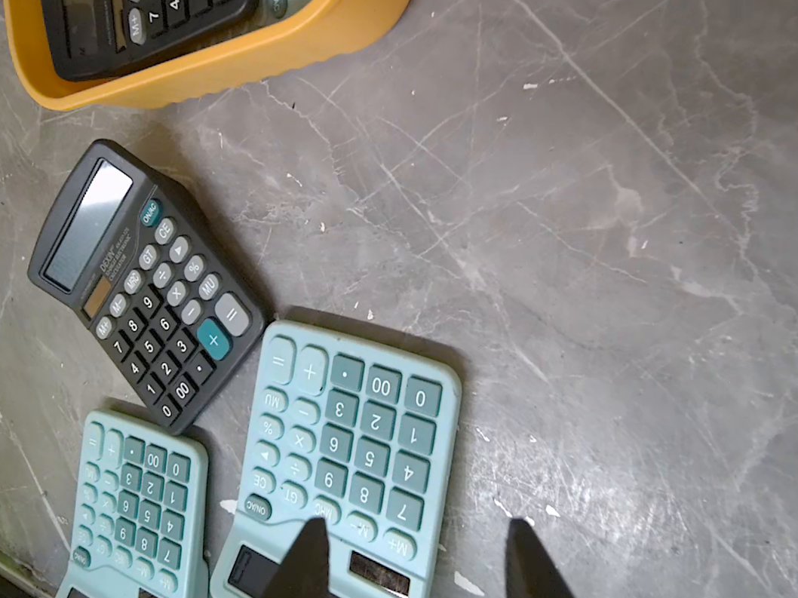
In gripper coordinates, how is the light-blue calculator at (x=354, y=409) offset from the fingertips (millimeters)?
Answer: Move 27mm left, 94mm down and 138mm forward.
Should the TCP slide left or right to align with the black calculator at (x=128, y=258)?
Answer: Hmm, left.
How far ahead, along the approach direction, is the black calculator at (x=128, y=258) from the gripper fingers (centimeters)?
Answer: 22.5cm more.
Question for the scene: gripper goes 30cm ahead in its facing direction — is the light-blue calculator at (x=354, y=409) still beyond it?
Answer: No.
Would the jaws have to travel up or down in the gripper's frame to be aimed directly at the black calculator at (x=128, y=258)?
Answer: It's down in the gripper's frame.
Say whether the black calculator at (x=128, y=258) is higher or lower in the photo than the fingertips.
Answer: In the photo, the black calculator at (x=128, y=258) appears higher than the fingertips.
